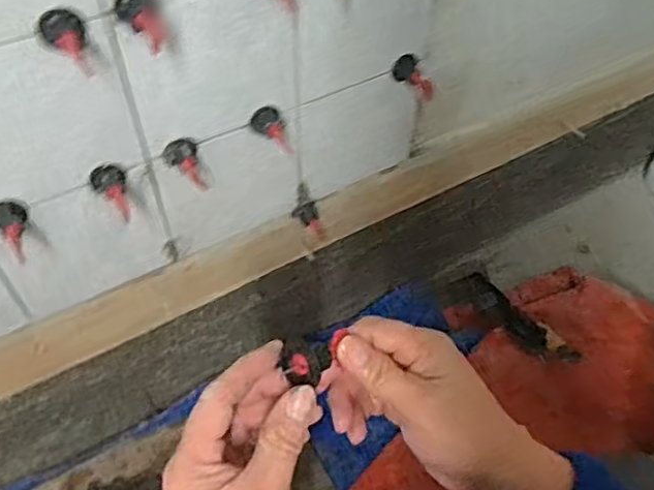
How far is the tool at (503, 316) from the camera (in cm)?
103.5
